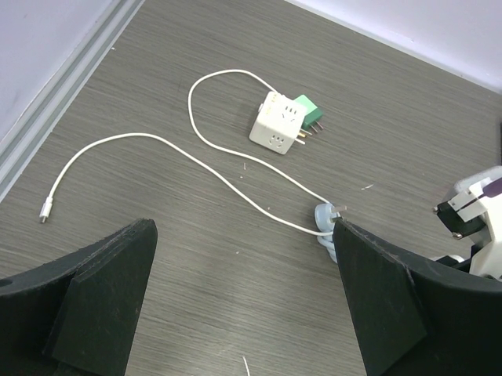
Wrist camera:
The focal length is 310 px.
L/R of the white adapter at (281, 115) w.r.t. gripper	Right.
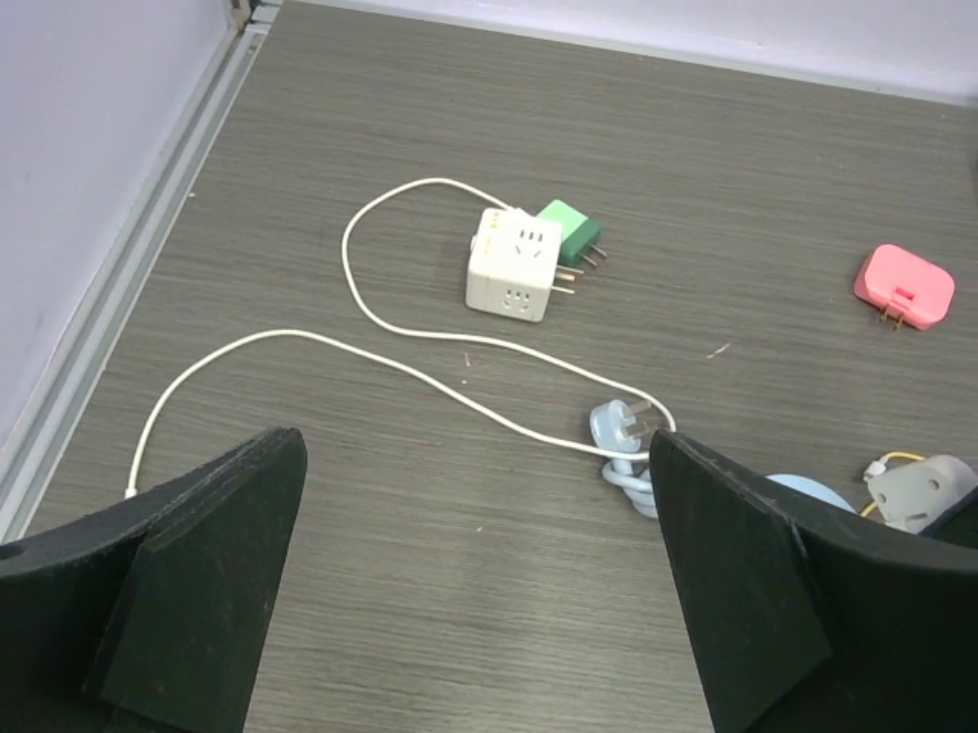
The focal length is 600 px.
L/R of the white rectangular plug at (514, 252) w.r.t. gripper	Right.
